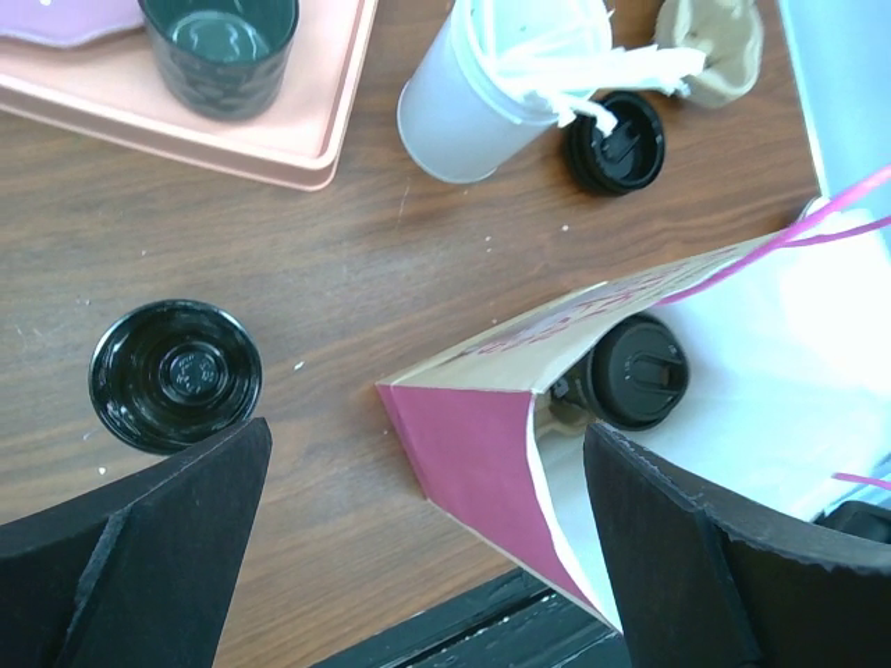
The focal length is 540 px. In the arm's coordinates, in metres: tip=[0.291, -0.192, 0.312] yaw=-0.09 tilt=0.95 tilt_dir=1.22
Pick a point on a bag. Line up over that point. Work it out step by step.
Bag: at (784, 337)
Going straight down, the gripper lands at: (310, 392)
Offset right in the image ≈ 0.262 m
Offset up in the image ≈ 0.038 m
Image right, in the arm's axes = (cos(yaw), sin(yaw)) = (cos(-0.09), sin(-0.09)) = (0.996, -0.090)
Image up, in the arm's axes = (-sin(yaw), cos(yaw)) = (0.090, 0.996)
Move = offset right × image right + offset up × image up = 0.262 × (0.996, -0.090) + 0.038 × (0.090, 0.996) = (0.264, 0.014) m
Target = tip + move = (0.291, -0.192) + (0.264, 0.014) = (0.555, -0.178) m
Length of the move = √(0.264² + 0.014²) = 0.264 m
Already lined up (within 0.02 m)? 0.264 ≥ 0.02, so no
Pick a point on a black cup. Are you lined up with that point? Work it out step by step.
Black cup: at (240, 45)
Going straight down, the gripper lands at: (310, 392)
Offset right in the image ≈ -0.058 m
Offset up in the image ≈ 0.252 m
Image right, in the arm's axes = (cos(yaw), sin(yaw)) = (cos(-0.09), sin(-0.09)) = (0.996, -0.090)
Image up, in the arm's axes = (-sin(yaw), cos(yaw)) = (0.090, 0.996)
Move = offset right × image right + offset up × image up = -0.058 × (0.996, -0.090) + 0.252 × (0.090, 0.996) = (-0.035, 0.256) m
Target = tip + move = (0.291, -0.192) + (-0.035, 0.256) = (0.256, 0.064) m
Length of the move = √((-0.035)² + 0.256²) = 0.258 m
Lined up (within 0.02 m)? 0.258 ≥ 0.02, so no
